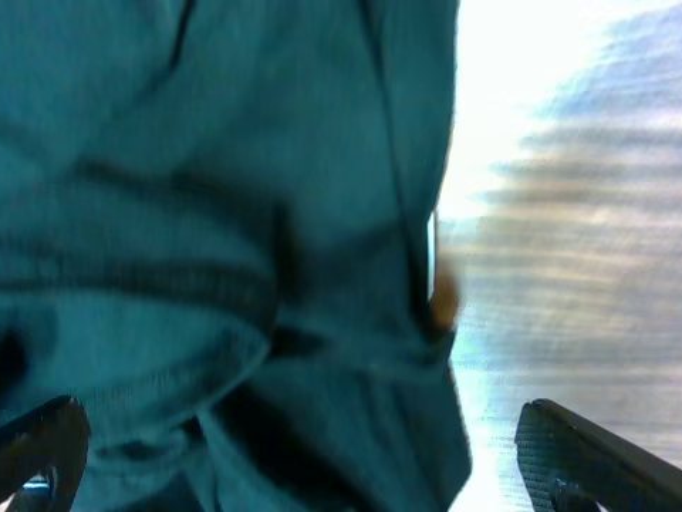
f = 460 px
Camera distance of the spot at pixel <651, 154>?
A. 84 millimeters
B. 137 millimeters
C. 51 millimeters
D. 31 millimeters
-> B.
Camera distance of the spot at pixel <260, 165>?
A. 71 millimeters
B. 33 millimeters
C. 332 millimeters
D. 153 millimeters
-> D.
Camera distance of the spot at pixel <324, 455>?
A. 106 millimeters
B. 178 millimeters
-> B.
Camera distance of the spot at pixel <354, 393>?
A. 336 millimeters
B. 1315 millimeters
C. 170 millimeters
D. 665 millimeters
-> C.
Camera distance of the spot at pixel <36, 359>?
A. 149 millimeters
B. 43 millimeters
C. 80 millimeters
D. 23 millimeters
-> A.
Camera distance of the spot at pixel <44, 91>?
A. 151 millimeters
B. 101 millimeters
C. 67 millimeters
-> A.
